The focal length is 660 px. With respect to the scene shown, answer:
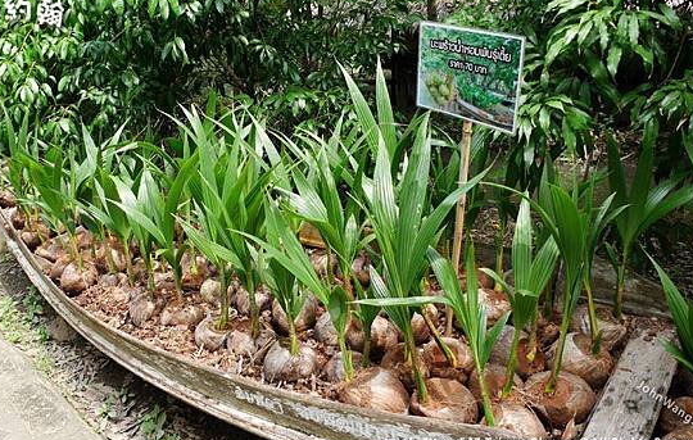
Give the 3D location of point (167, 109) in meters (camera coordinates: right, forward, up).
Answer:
(-0.77, 2.84, 0.47)

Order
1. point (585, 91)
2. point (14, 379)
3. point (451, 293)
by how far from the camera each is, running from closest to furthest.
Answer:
point (451, 293)
point (585, 91)
point (14, 379)

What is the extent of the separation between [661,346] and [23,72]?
266 centimetres

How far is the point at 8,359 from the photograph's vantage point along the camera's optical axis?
2298 mm

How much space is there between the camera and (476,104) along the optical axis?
56.1 inches

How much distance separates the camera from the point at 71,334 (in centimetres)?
240

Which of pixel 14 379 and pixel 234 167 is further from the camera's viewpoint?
pixel 14 379

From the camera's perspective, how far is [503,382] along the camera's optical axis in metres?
1.48

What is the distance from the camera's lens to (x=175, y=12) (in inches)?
80.1

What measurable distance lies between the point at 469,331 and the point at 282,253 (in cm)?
43

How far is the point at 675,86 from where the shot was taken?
56.5 inches

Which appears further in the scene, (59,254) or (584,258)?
(59,254)

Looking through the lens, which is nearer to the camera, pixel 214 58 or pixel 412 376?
pixel 412 376

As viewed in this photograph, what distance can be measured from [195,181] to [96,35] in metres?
1.44

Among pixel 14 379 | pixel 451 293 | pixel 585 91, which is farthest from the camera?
pixel 14 379

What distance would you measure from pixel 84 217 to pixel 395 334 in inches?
46.0

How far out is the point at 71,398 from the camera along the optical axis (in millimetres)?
2087

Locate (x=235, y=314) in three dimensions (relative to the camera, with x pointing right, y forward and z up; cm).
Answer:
(-32, 191, -27)

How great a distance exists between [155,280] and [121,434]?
0.47 metres

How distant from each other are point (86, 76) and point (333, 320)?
1.83m

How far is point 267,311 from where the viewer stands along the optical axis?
6.22 ft

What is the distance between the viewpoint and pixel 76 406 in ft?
6.72

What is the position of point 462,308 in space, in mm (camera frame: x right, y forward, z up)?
(237, 1351, -181)
